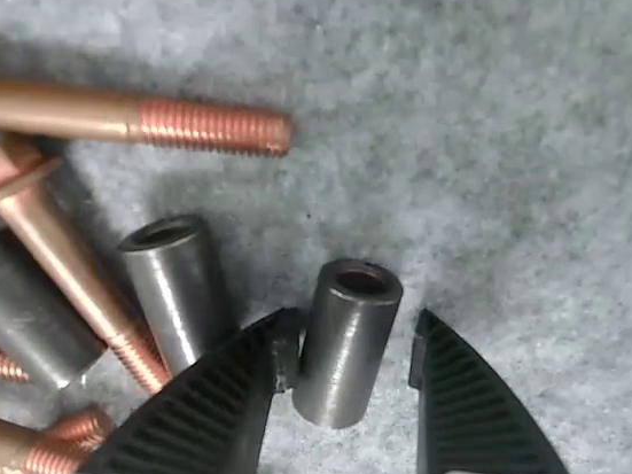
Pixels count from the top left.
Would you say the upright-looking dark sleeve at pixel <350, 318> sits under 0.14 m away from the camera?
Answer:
Yes
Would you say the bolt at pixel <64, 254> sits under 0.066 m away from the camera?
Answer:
No
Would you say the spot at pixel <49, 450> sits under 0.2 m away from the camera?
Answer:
Yes
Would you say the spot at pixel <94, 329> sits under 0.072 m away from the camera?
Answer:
No
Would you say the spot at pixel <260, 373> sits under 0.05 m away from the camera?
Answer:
No
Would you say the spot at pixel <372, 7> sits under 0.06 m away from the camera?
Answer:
No
